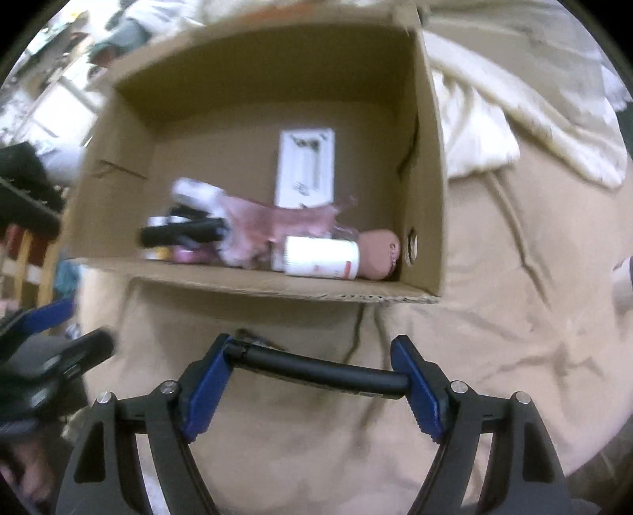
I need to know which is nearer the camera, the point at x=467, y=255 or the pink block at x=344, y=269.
This photo doesn't show any pink block.
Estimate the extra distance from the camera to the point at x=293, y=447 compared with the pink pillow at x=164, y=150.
I can't spot any pink pillow.
